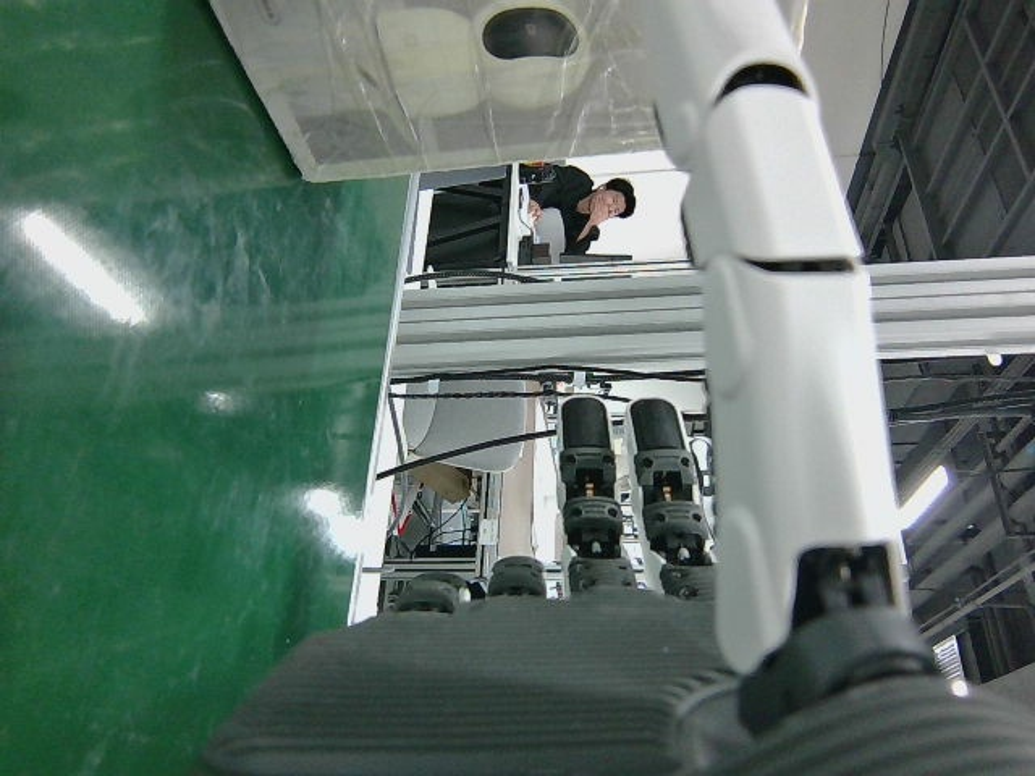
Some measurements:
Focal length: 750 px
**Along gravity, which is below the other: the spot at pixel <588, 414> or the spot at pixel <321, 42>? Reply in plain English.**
It's the spot at pixel <321, 42>.

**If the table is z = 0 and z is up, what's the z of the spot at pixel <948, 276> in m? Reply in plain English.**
Its height is 0.321 meters.

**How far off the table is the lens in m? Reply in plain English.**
The camera is at 0.100 meters.

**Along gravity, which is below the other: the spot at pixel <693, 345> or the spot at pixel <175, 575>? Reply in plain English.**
It's the spot at pixel <175, 575>.

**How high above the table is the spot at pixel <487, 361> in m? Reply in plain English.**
Its height is 0.017 meters.

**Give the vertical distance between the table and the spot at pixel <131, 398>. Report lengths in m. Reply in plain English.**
It's 0.000 meters up.

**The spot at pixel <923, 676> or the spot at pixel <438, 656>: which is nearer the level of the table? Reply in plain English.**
The spot at pixel <438, 656> is lower.

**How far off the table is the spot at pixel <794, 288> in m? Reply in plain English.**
It's 0.123 meters up.

